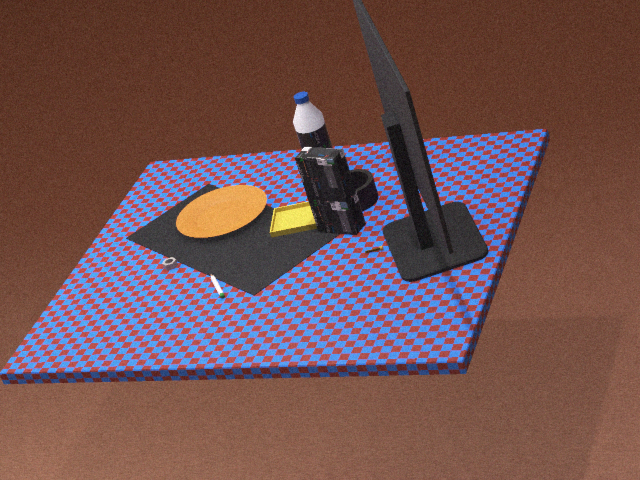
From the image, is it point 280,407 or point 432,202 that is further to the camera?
point 280,407

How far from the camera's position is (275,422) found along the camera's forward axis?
3.75 meters

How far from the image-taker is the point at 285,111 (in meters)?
5.12

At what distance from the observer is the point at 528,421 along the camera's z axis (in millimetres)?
3506

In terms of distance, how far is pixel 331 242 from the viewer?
314.9 centimetres

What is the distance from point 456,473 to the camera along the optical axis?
11.240 ft

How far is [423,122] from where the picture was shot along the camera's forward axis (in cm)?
480.6

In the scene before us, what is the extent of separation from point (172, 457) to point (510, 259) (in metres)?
1.00

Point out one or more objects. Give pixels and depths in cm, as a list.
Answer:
- plate (221, 211): 336.4 cm
- tray (292, 219): 325.7 cm

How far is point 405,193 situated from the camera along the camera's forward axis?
2952 mm

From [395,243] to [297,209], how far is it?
30.2 cm

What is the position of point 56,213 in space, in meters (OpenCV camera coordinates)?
(-0.816, -0.082, 4.956)

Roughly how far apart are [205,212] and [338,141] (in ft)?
4.99

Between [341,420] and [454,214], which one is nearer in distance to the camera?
[454,214]

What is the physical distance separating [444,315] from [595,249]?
1.25 m

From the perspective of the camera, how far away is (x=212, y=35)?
5.81 meters

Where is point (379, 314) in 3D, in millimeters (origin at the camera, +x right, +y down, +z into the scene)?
(108, 135, 2893)

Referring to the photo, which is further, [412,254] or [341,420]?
[341,420]
